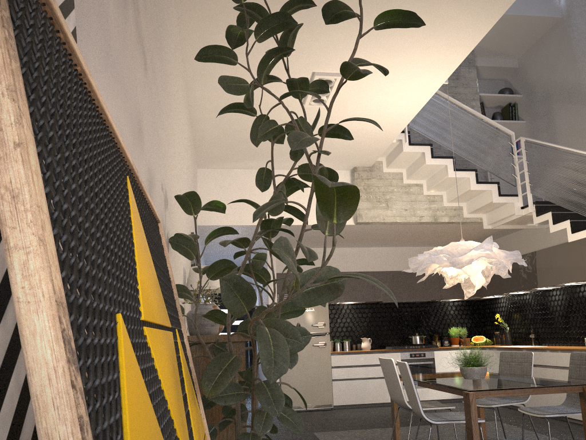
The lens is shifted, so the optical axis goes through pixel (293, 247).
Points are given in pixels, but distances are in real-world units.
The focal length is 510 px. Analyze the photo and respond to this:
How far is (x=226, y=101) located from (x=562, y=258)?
4778mm

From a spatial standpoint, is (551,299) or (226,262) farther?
(551,299)

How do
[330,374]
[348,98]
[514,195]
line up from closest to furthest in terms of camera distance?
[348,98]
[514,195]
[330,374]

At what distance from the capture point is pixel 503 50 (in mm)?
7977

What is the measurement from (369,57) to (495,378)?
10.1 feet

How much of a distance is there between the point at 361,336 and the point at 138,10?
7706 mm

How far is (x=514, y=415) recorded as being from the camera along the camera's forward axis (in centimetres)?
690

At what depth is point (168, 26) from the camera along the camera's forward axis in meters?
3.07

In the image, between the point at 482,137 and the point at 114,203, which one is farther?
the point at 482,137

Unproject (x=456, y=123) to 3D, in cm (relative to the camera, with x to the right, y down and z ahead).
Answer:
(216, -164, 668)

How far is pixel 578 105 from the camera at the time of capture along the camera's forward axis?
6.87 metres

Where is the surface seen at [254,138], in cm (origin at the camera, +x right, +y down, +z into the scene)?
(-16, -46, 213)

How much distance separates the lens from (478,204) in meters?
7.08

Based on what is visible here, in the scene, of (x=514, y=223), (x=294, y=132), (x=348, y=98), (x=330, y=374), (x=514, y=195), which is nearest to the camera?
(x=294, y=132)

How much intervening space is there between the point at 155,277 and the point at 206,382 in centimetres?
53

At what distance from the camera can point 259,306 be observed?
72.7 inches

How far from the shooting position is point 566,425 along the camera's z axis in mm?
5996

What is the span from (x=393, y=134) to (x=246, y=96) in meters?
4.24

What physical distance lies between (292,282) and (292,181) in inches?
44.7

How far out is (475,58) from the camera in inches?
321

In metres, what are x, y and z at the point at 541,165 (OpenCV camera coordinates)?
(3.03, -1.00, 6.18)

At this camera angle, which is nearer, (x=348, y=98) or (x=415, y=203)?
(x=348, y=98)

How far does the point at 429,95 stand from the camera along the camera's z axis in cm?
522
